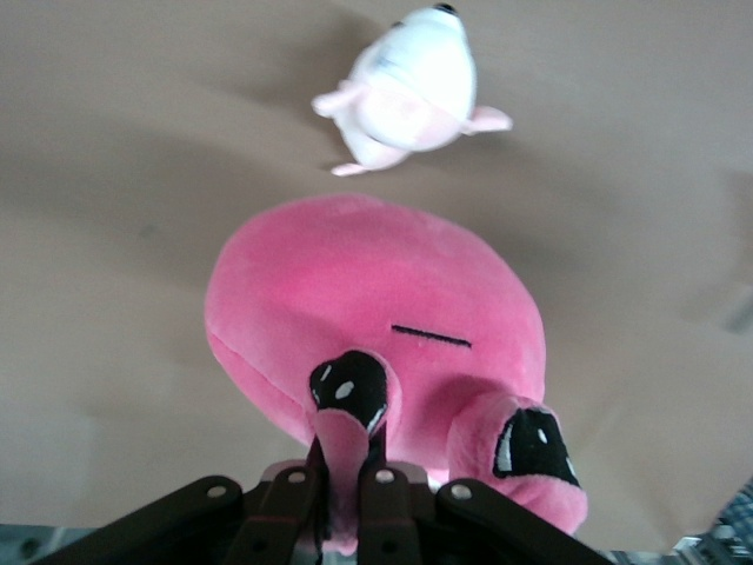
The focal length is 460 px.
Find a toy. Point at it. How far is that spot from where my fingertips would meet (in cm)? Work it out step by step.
Where the fingertips would meet: at (351, 460), depth ≈ 16.4 cm
Toy: at (404, 102), depth ≈ 35.2 cm
Ahead = object depth − fingertip depth = 35.2 − 16.4 = 18.8 cm
Right of the fingertips ≈ 2.9 cm
Down from the fingertips ≈ -20.5 cm
Straight-line distance = √(ahead² + right² + down²) = √(18.8² + 2.9² + (-20.5)²) = 28.0 cm
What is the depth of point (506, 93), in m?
0.53
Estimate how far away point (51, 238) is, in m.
0.49
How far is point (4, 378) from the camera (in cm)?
55.4
